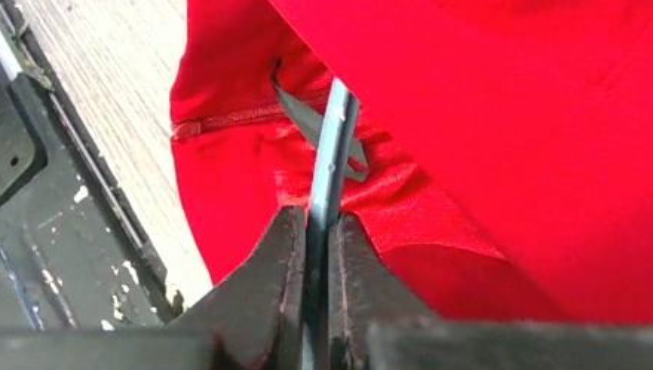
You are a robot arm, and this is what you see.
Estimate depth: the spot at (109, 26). Somewhere near 0.368 metres.
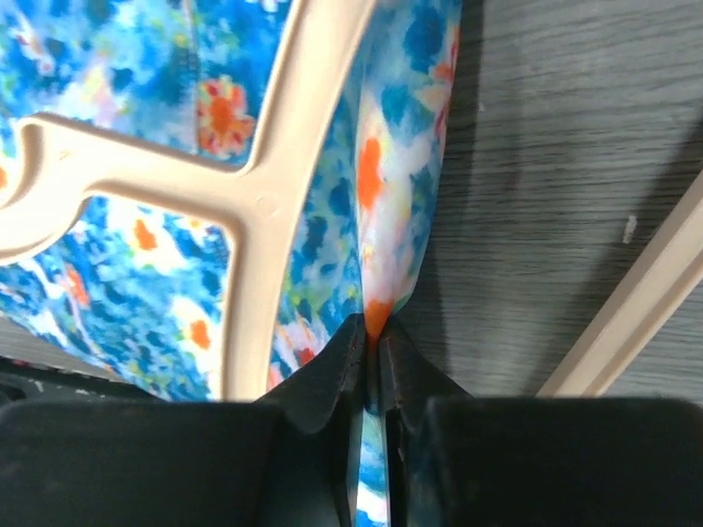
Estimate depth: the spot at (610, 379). Somewhere near 0.143 metres.
